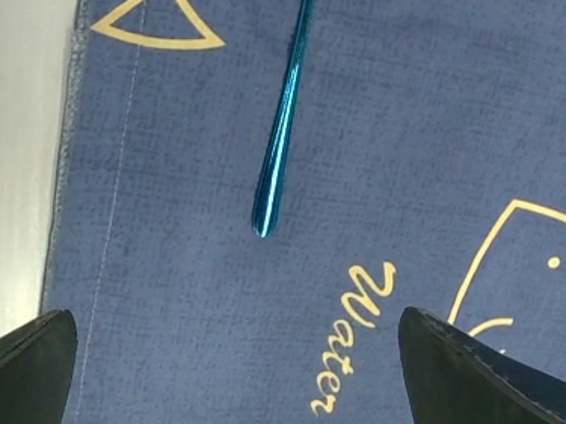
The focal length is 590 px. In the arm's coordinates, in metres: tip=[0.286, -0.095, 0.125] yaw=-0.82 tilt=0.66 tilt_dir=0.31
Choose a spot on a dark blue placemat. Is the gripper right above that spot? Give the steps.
Dark blue placemat: pixel (497, 169)
Spot straight below the gripper: (157, 228)
Error right in the picture ≈ 0.169 m
Error up in the picture ≈ 0.016 m
Picture right, in the arm's axes = (cos(yaw), sin(yaw)) = (cos(-0.82), sin(-0.82)) = (0.682, -0.731)
Picture up, in the arm's axes = (-sin(yaw), cos(yaw)) = (0.731, 0.682)
Move = error right * picture right + error up * picture up = 0.169 * (0.682, -0.731) + 0.016 * (0.731, 0.682) = (0.127, -0.113) m
New position = tip + move = (0.286, -0.095) + (0.127, -0.113) = (0.413, -0.208) m
Length of the move = sqrt(0.127^2 + (-0.113)^2) = 0.170 m
Lined up (within 0.02 m)? 0.170 >= 0.02, so no
